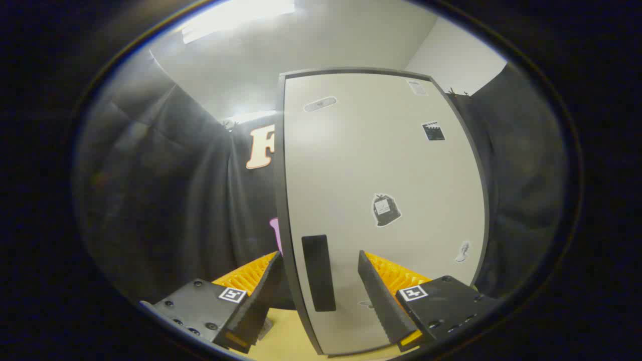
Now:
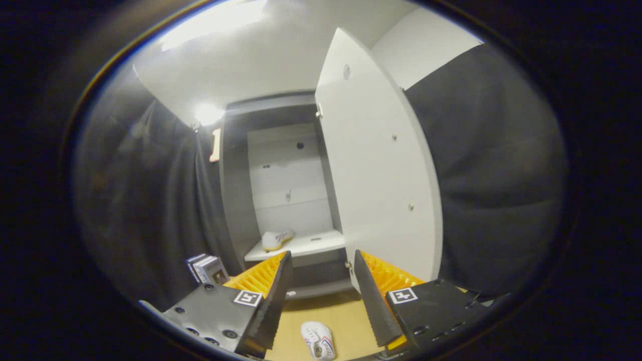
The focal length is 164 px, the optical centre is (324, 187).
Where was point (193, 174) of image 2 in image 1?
[225, 179]
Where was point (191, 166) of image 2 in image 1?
[222, 170]
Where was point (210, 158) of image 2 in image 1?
[248, 164]
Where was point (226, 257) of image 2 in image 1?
hidden
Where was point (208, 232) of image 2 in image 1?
[240, 253]
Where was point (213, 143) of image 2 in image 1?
[251, 145]
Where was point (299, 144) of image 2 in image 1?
hidden
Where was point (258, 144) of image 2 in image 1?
hidden
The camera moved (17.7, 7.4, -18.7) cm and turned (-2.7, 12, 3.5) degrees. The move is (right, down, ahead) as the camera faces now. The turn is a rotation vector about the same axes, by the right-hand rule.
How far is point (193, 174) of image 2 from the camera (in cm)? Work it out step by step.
Same point in image 1: (225, 179)
Lens distortion: too large to triangulate
Depth by eye ≈ 88.0 cm
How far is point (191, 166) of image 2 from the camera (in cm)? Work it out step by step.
Same point in image 1: (222, 170)
Lens distortion: too large to triangulate
Depth by eye ≈ 86.0 cm
